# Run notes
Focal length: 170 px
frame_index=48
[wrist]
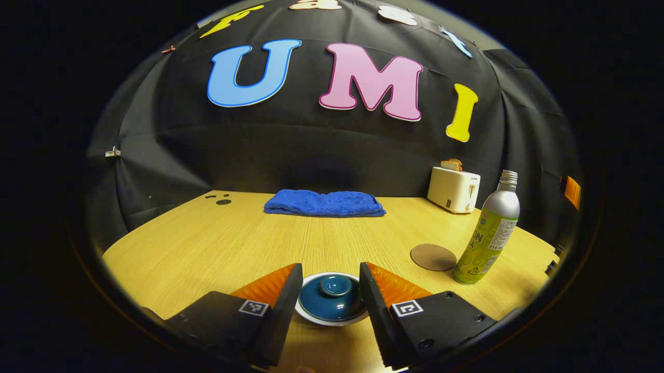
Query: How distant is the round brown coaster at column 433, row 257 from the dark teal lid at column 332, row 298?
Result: ~222 mm.
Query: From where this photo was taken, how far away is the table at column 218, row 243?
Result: ~248 mm.
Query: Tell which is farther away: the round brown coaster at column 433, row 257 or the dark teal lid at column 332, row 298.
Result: The round brown coaster.
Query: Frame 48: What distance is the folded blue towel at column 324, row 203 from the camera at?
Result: ~501 mm.
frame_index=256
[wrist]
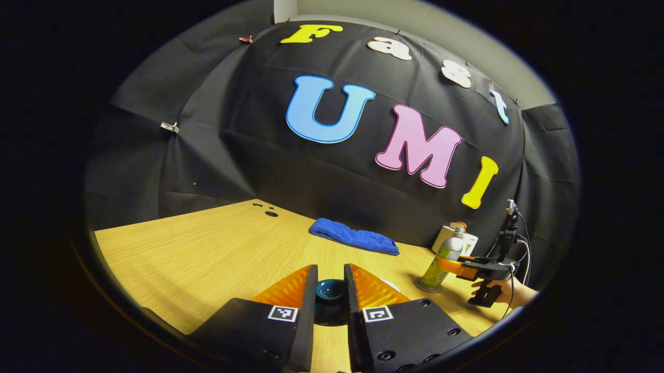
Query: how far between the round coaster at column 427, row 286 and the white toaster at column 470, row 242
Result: ~436 mm.
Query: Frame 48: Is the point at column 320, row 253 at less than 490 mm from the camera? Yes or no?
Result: Yes.
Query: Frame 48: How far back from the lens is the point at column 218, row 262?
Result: ~193 mm.
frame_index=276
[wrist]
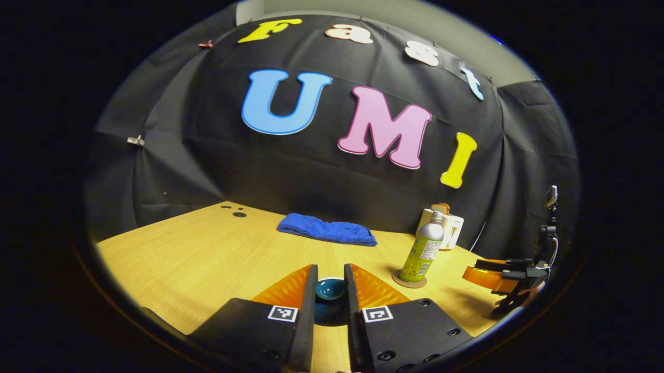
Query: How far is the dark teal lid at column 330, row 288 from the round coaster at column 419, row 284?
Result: ~310 mm.
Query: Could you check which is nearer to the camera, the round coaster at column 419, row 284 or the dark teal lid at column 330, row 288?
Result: The dark teal lid.
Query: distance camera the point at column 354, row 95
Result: ~602 mm.
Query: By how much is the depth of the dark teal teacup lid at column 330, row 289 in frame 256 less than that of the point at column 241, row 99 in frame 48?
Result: 309 mm.
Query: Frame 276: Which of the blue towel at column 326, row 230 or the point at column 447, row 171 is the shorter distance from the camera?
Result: The blue towel at column 326, row 230.
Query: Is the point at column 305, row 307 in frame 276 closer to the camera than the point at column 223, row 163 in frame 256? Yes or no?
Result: Yes.
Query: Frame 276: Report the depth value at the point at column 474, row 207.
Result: ~720 mm.
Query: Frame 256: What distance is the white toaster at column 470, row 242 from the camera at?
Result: ~532 mm.
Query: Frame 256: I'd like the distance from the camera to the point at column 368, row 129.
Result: ~657 mm.
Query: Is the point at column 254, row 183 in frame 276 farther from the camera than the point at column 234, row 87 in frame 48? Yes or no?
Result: Yes.
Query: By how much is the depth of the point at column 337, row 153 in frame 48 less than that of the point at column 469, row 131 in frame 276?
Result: 86 mm.
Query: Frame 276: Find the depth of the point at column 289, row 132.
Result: ~597 mm.
